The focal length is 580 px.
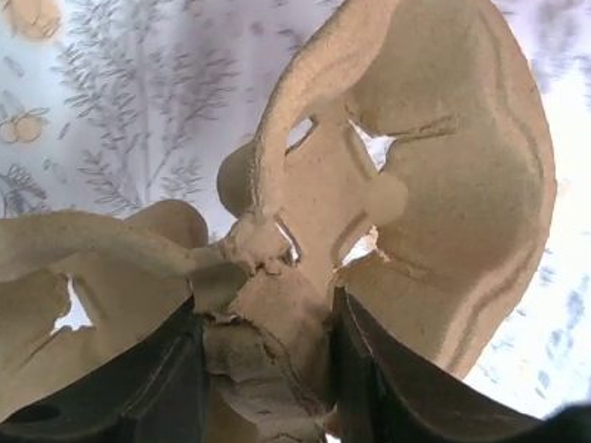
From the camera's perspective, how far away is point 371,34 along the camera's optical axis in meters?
0.150

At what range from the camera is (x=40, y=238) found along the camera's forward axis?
13.6cm

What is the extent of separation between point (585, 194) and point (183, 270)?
1.155 ft

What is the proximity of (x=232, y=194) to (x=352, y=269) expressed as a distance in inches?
2.01

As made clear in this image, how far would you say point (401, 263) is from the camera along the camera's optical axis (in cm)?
18.3

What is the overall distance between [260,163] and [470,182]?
7.4 centimetres

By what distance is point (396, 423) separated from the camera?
0.243 ft

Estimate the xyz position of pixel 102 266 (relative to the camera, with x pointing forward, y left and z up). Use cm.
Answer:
(16.5, 5.6, -1.3)

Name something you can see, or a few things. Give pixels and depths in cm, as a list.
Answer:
- tan cardboard tray (441, 166): 17.5 cm

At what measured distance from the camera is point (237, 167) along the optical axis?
0.157 m

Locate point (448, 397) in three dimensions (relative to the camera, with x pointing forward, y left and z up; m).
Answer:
(0.081, -0.021, -0.025)

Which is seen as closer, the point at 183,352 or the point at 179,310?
the point at 183,352

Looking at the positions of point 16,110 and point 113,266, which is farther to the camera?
point 16,110

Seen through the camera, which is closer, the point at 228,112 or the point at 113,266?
the point at 113,266

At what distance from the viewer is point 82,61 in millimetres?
232

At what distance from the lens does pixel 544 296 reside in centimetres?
41.9

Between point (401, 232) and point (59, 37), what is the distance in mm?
153

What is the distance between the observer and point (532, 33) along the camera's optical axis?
0.335m
